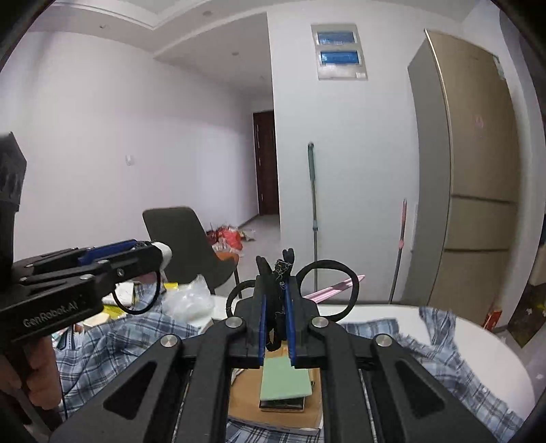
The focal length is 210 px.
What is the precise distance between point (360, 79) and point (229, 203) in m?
2.63

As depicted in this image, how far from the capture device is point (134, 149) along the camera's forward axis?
4.940 ft

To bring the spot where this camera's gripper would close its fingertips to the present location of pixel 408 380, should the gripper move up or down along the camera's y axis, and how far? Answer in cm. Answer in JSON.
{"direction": "down", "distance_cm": 1.6}

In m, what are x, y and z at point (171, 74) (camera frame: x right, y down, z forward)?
(-1.145, -1.758, 1.714)

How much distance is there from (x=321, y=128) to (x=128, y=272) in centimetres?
133.4

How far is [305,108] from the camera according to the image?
1.19 m

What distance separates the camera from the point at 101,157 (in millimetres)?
1184

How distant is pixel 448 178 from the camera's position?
0.67m

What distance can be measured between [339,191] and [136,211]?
169.8 centimetres

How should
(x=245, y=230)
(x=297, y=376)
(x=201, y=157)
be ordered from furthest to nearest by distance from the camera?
1. (x=245, y=230)
2. (x=201, y=157)
3. (x=297, y=376)

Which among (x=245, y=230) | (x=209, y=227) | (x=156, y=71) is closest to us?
(x=156, y=71)

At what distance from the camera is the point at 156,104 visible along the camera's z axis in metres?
1.64

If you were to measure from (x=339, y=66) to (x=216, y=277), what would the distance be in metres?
1.54

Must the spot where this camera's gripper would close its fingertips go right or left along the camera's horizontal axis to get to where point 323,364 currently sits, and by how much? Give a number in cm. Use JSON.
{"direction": "right", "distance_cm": 1.8}

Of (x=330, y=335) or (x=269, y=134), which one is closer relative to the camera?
(x=330, y=335)

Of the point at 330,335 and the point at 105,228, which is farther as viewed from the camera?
the point at 105,228

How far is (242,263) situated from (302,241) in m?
1.17

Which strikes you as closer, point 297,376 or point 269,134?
point 297,376

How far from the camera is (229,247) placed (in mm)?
2288

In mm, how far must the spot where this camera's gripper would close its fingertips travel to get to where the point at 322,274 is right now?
1400

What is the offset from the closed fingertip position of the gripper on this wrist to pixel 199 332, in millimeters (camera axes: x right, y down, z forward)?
(-147, 175, 239)

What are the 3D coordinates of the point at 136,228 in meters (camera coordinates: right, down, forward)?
(-1.234, 0.011, 1.625)

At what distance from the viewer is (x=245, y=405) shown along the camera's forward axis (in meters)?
0.23

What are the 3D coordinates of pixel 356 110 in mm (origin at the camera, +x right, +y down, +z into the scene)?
(527, -736, 1090)

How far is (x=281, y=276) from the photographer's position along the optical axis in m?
0.12

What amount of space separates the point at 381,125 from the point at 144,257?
1382 mm

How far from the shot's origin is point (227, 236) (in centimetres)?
253.0
